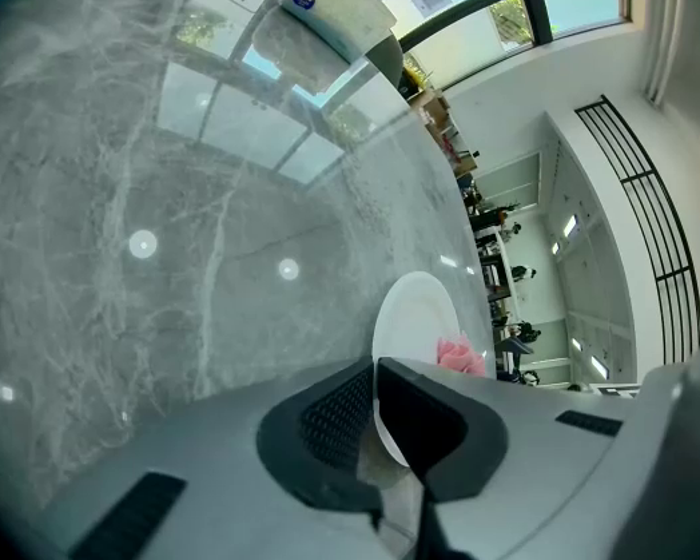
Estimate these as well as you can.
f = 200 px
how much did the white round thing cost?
can't tell from the photo
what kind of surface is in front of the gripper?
a shiny grey marble-look surface with pale veins.
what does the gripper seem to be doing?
it seems to be reaching toward a white plate with a pink ruffled thing by it, maybe to pick something up or put it down.
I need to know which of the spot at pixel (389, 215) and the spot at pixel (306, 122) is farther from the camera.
the spot at pixel (389, 215)
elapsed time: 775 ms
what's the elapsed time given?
775 ms
